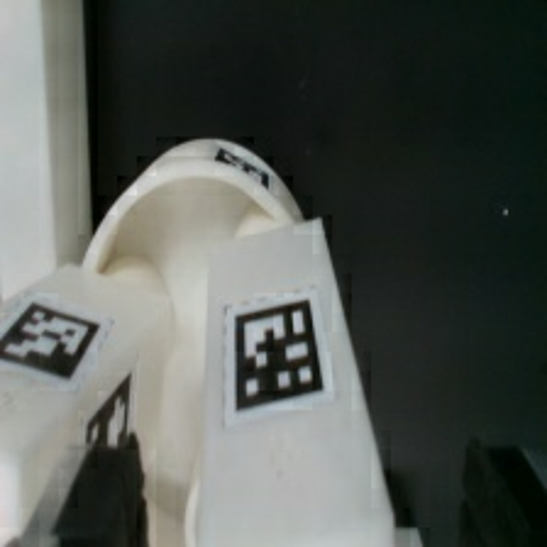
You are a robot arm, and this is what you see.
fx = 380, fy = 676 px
Question: Hey, which is nearer the camera, point 162,189 or point 350,125?
Answer: Point 162,189 is nearer the lens.

Question: Could you check which is nearer to the camera, point 394,399 or point 362,482?
Answer: Looks like point 362,482.

Question: If I'm looking through this camera, how far away is point 133,45? (in centimeters)
Answer: I'd estimate 15.4 cm.

Question: depth of point 516,404
(in centimeters)
Answer: Its depth is about 18.3 cm.

